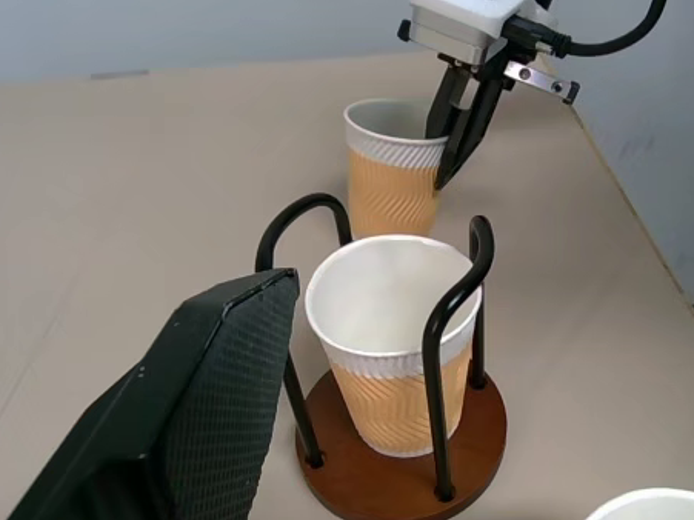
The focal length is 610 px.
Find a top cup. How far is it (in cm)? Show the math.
Location: (393, 156)
Endpoints: (350, 169), (437, 165)
Apparent size = sqrt((437 - 350)**2 + (169 - 165)**2) = 87 px
Real size ~ 5.6 cm
Depth = focal length * real size / apparent size = 610 * 5.6 / 87 = 39.3 cm
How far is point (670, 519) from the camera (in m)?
0.195
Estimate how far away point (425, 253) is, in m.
0.281
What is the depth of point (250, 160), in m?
0.514
